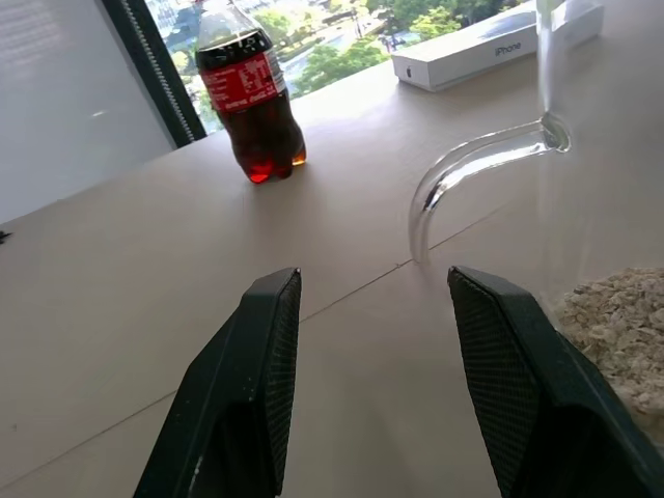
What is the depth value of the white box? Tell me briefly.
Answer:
Somewhere near 403 millimetres.
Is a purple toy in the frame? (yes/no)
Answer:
No.
